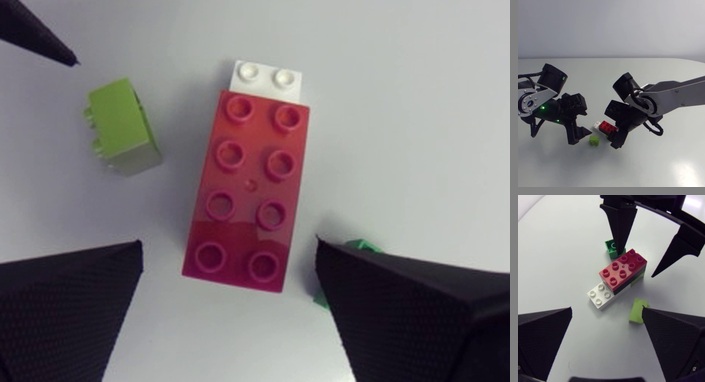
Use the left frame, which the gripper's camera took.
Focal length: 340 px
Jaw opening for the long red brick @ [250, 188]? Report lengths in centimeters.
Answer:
3.3 cm.
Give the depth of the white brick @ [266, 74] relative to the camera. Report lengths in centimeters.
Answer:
14.8 cm.
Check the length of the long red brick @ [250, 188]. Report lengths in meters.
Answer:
0.064 m.
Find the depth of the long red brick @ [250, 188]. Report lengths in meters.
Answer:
0.112 m.
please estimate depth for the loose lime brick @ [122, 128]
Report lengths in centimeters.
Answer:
12.6 cm.
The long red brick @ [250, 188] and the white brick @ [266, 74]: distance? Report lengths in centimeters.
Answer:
6.1 cm.
